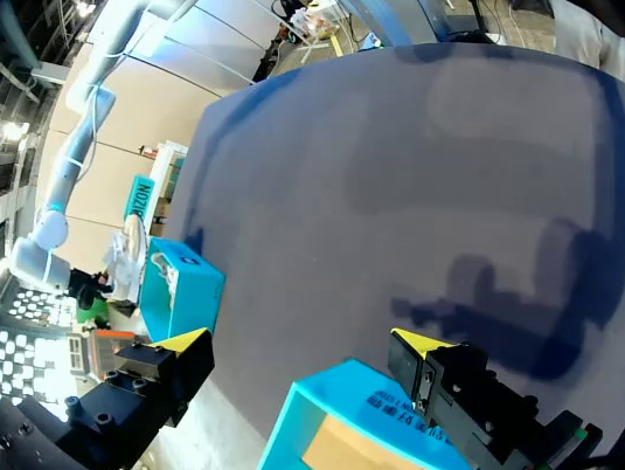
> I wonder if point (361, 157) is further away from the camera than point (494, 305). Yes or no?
Yes
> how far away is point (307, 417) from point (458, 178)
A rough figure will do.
Estimated: 17 inches.
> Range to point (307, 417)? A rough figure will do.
Roughly 12 inches.
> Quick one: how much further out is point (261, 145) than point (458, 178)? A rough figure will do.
It's 13 inches deeper.
